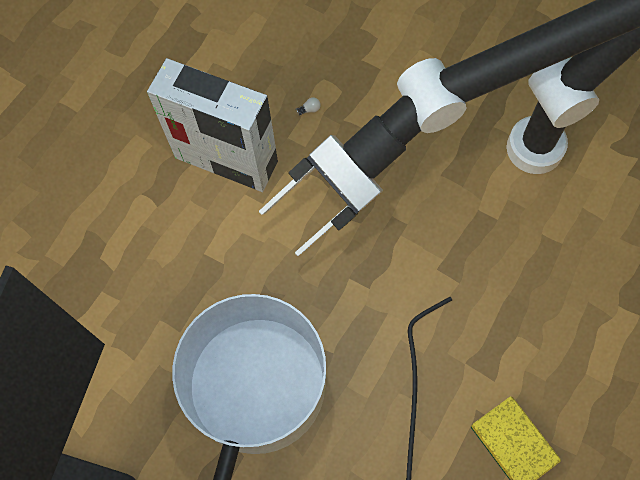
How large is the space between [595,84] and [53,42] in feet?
2.887

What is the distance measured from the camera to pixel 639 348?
114.7cm

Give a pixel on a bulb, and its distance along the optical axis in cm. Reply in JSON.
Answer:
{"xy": [308, 106], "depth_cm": 127.7}

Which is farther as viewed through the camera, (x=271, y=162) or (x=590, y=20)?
(x=271, y=162)

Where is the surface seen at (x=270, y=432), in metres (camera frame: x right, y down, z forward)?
(-0.069, 0.269, 1.113)

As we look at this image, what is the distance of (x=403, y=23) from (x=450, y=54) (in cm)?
9.8

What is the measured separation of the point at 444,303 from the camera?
1171 millimetres

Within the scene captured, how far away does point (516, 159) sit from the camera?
4.049 feet

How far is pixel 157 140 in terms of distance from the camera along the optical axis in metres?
1.284

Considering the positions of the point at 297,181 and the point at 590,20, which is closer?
the point at 590,20

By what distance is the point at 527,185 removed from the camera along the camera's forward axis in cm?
124.1

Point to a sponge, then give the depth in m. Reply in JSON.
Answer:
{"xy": [515, 442], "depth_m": 1.081}

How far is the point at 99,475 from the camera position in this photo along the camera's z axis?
109.2 cm

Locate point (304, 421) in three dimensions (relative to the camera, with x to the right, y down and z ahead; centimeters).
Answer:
(-2.0, 22.9, 100.8)

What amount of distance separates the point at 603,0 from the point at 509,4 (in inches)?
16.05

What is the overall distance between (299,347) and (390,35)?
55.5 centimetres

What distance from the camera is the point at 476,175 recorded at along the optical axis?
124.9 centimetres

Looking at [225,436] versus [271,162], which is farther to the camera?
[271,162]

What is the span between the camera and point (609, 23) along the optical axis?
963mm
